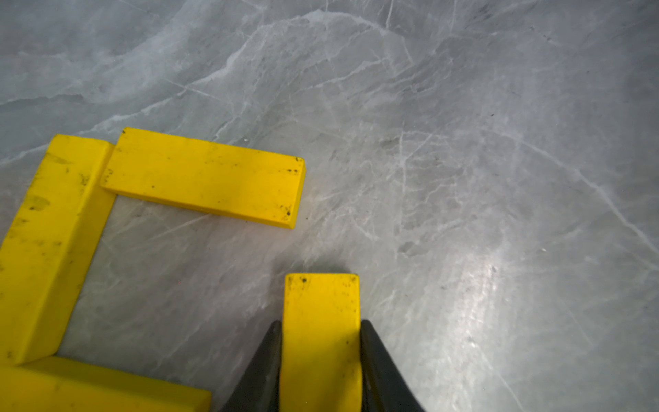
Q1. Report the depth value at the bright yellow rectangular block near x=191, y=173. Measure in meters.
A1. 0.105 m.

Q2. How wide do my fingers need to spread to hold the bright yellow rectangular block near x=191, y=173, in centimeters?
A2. 3.0 cm.

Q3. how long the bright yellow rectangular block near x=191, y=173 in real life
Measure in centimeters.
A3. 9.1 cm.

